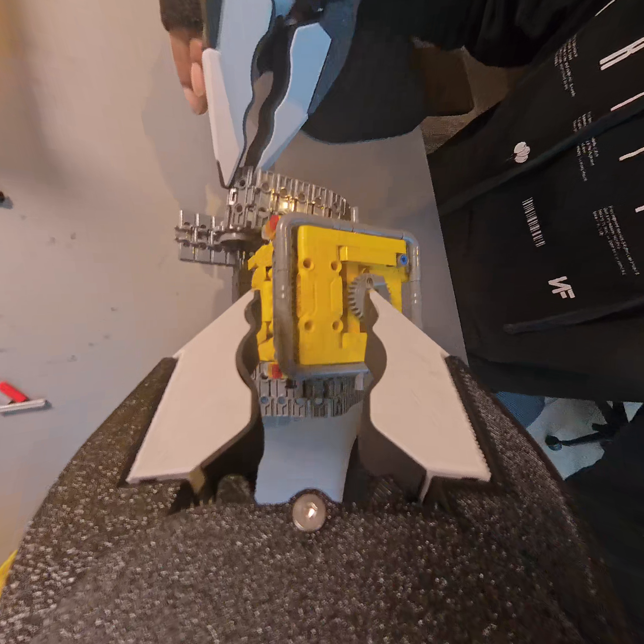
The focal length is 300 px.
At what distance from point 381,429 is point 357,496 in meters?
0.247

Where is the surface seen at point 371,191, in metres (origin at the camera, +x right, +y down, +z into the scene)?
(0.052, -0.140, 0.320)

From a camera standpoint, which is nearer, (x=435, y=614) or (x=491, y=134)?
(x=435, y=614)

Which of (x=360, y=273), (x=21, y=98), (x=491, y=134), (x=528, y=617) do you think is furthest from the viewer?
(x=491, y=134)

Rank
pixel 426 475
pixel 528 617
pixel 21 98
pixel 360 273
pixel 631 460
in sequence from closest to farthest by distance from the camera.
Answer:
pixel 528 617 < pixel 426 475 < pixel 360 273 < pixel 21 98 < pixel 631 460

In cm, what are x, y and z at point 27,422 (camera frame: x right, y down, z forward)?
(-18.6, 6.3, 18.5)

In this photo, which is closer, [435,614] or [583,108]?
[435,614]

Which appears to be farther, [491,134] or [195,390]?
[491,134]

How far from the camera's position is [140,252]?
0.218 metres

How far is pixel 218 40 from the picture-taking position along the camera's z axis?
14.5 centimetres

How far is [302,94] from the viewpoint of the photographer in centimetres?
18.1

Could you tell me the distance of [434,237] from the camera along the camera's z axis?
36.0 cm

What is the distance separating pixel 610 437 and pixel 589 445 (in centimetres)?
28.2

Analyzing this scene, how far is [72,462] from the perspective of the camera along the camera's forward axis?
2.50 inches

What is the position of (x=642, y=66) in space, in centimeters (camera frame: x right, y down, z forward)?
(23.4, -18.8, 22.2)

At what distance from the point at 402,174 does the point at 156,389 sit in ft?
1.143

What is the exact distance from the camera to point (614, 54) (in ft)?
0.774

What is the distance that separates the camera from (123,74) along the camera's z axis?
21.9 centimetres

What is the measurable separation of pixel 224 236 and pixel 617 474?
363mm

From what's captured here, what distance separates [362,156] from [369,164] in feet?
0.037

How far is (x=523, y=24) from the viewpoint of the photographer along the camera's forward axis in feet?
0.976

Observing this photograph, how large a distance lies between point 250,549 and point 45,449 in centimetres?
22.3

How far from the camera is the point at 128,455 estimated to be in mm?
64
